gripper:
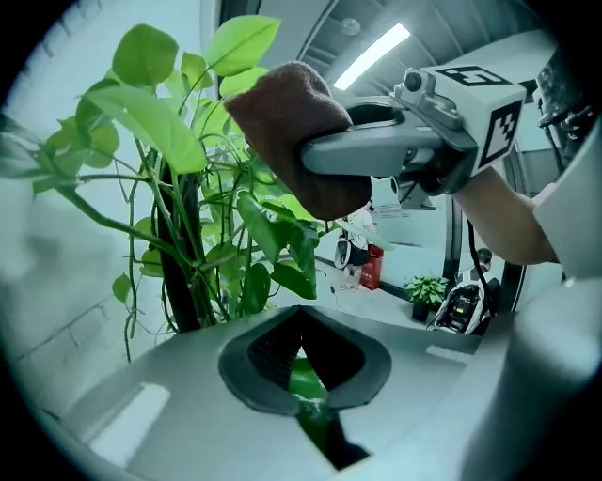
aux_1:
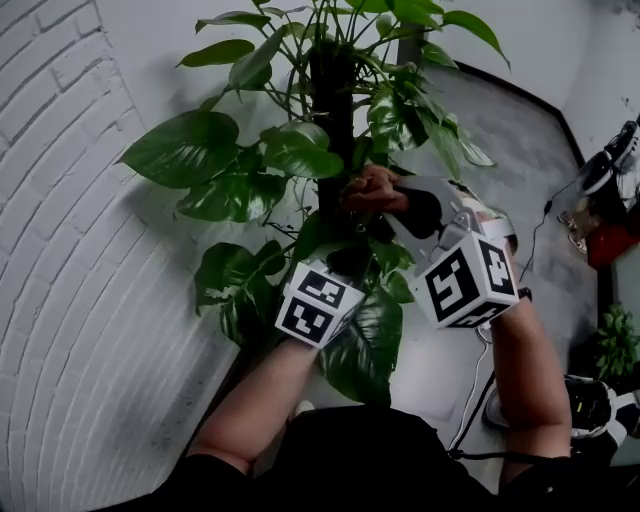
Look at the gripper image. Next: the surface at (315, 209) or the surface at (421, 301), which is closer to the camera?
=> the surface at (315, 209)
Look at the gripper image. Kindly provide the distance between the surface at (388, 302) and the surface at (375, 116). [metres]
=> Roughly 2.40 meters in a straight line.
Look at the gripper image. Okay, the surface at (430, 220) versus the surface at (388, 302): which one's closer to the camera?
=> The surface at (430, 220) is nearer.
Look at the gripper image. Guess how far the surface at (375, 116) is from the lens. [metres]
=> Somewhere near 0.11 meters.
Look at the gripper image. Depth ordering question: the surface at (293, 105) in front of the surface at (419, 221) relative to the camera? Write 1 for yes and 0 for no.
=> 1
